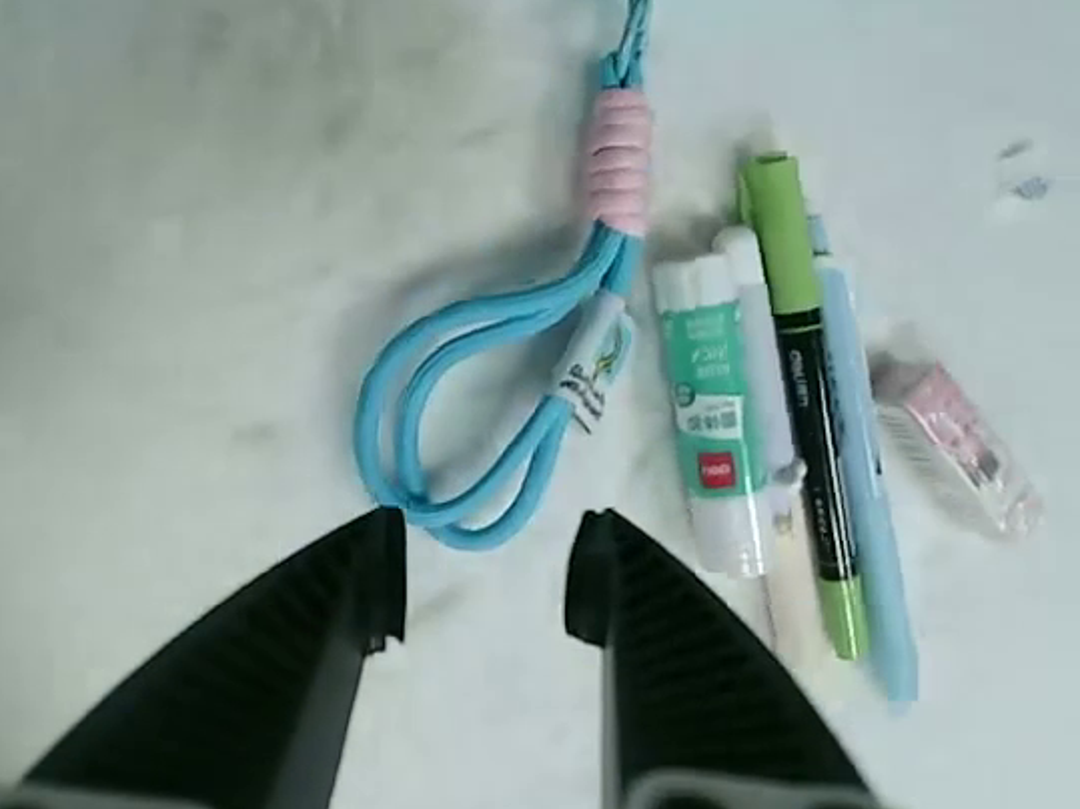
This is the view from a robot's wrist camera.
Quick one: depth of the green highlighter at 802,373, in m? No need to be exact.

The camera is 0.24 m from the green highlighter at 802,373.

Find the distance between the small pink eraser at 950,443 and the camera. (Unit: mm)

259 mm or so.

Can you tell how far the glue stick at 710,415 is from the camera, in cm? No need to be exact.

23 cm from the camera.

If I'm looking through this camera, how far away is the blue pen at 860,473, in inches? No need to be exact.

It's 10 in away.

